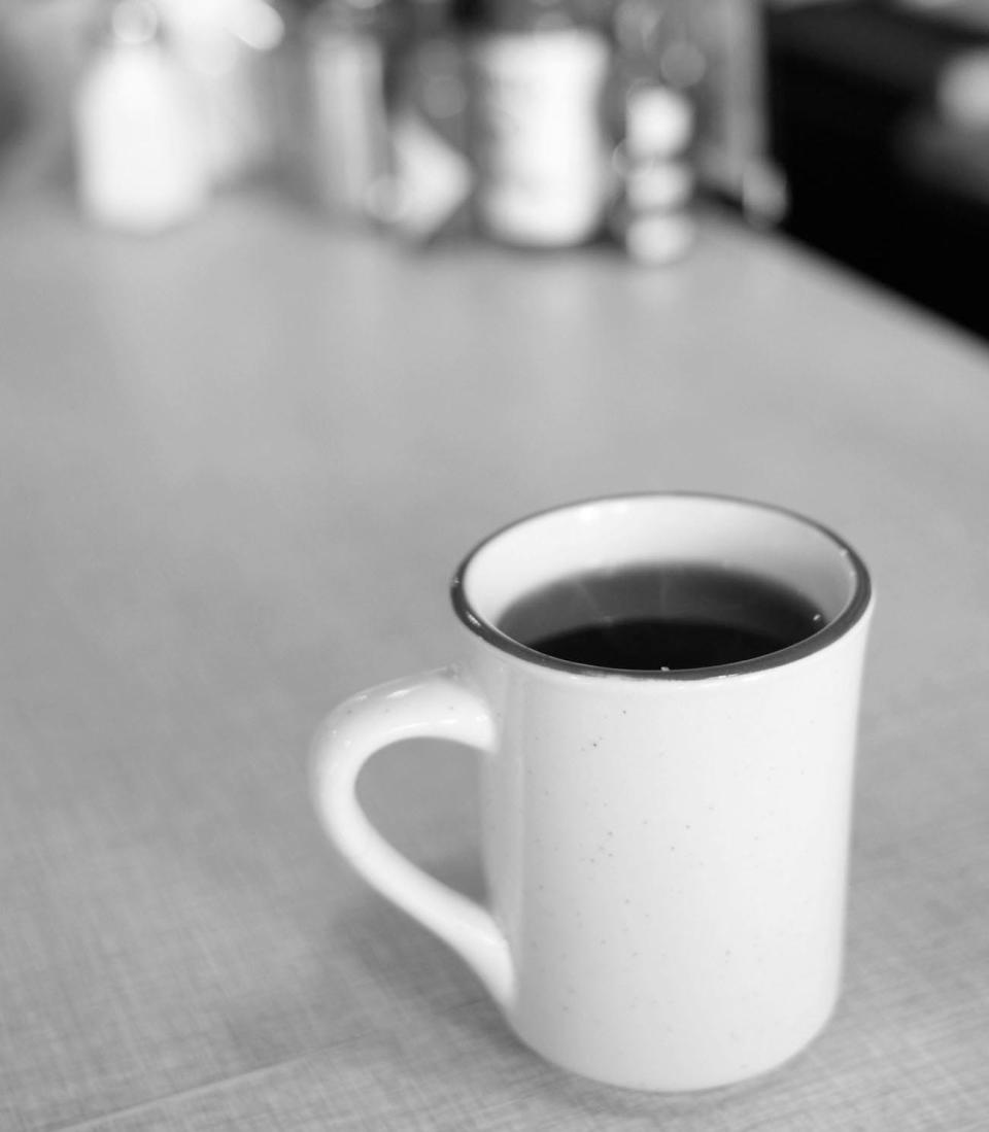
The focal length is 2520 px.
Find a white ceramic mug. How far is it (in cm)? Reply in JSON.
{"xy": [640, 801], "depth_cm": 49.8}
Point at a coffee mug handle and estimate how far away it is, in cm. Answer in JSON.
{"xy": [370, 848], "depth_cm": 51.6}
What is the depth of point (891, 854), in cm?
60.8
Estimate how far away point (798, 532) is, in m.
0.541
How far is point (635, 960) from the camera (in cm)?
51.3
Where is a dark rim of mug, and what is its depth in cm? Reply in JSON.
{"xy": [671, 675], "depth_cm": 48.7}
